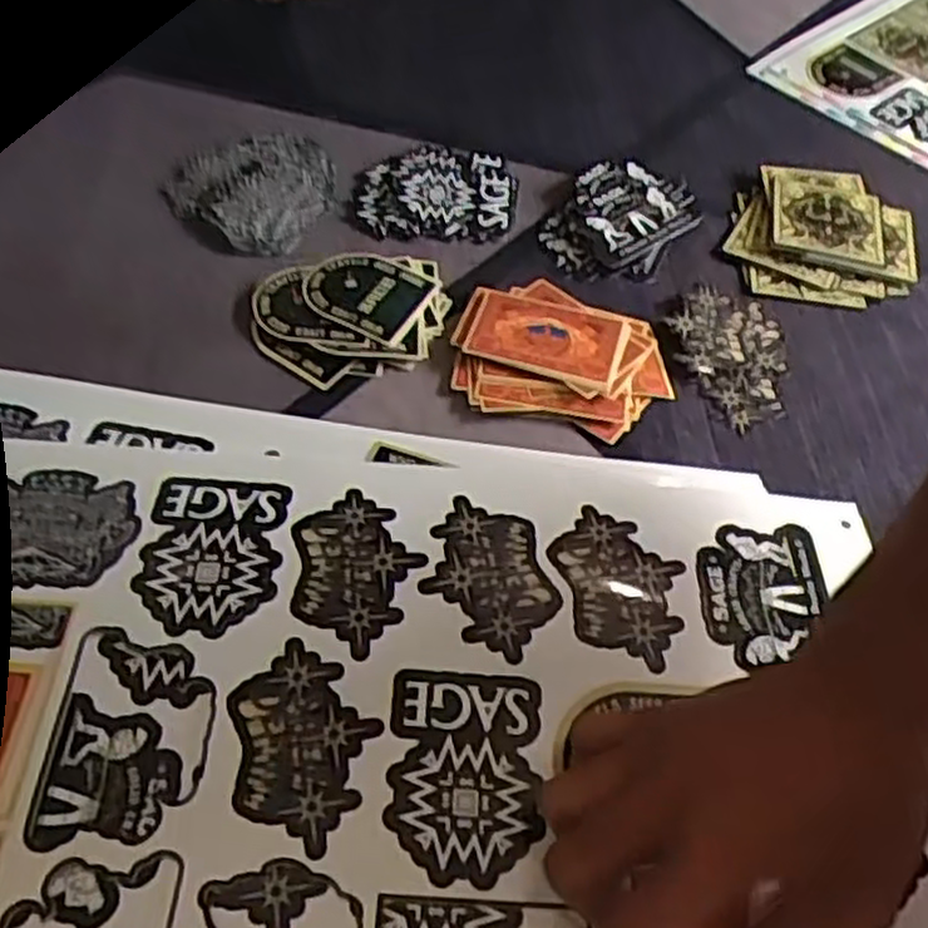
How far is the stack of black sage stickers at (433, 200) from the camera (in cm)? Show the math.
Opposite edges: (352, 190), (516, 197)
True size ≈ 10.3 cm
Size in pixels = √((516 − 352)² + (197 − 190)²) = 164 px
Focal length ≈ 920 px
Distance = focal length × true size / size in pixels = 920 × 10.3 / 164 = 57.8 cm
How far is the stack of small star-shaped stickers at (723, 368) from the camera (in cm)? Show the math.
Opposite edges: (684, 293), (782, 414)
True size ≈ 8.6 cm
Size in pixels = √((782 − 684)² + (414 − 293)²) = 156 px
Distance = focal length × true size / size in pixels = 920 × 8.6 / 156 = 50.7 cm
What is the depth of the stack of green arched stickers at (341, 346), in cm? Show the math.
Opposite edges: (249, 332), (448, 315)
True size ≈ 11.0 cm
Size in pixels = √((448 − 249)² + (332 − 315)²) = 200 px
Distance = focal length × true size / size in pixels = 920 × 11.0 / 200 = 50.6 cm
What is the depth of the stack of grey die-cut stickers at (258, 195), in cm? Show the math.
Opposite edges: (160, 189), (335, 189)
True size ≈ 11.0 cm
Size in pixels = 335 − 160 = 175 px
Distance = focal length × true size / size in pixels = 920 × 11.0 / 175 = 57.8 cm
